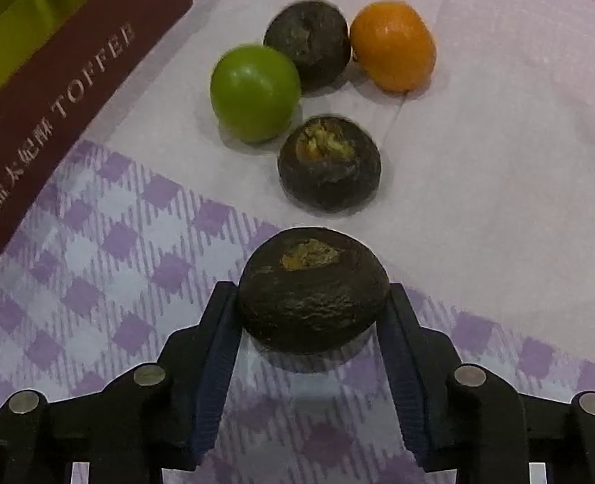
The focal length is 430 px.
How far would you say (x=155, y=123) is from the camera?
0.181 meters

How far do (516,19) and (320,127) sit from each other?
0.154m

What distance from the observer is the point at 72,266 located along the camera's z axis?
0.505ft

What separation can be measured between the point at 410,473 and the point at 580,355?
0.072m

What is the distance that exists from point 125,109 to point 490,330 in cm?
18.2

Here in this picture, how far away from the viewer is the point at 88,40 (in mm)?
161

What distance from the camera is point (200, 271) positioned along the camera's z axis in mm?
150

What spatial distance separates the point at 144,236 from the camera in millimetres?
157

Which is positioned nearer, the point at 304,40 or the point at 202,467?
the point at 202,467

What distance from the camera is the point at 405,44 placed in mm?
153

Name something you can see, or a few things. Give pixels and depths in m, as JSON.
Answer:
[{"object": "dark wrinkly fruit", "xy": [314, 289], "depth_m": 0.106}, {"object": "green fruit", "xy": [255, 93], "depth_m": 0.148}, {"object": "checked cloth", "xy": [138, 268], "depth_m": 0.152}]

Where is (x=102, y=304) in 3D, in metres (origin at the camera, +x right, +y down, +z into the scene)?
(-0.072, 0.025, 0.147)

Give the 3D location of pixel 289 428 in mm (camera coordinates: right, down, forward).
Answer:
(-3, 59, 126)

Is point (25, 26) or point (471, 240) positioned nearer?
point (471, 240)

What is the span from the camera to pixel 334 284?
0.349ft

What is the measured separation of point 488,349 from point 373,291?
56 millimetres

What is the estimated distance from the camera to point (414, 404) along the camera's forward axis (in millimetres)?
81

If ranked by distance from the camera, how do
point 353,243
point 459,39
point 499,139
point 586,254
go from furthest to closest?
point 459,39 > point 499,139 > point 586,254 > point 353,243
